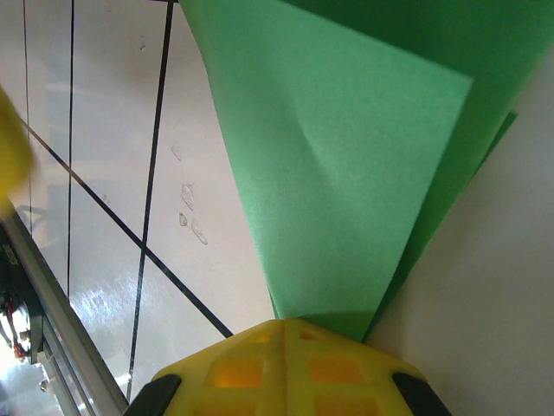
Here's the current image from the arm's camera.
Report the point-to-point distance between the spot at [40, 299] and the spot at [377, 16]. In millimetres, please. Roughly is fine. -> 366mm
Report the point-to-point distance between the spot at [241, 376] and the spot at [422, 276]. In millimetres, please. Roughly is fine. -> 43mm
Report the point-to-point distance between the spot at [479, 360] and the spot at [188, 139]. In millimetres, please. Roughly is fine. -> 104mm
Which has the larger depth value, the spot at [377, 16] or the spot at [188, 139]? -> the spot at [188, 139]
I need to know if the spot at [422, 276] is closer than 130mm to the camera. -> yes
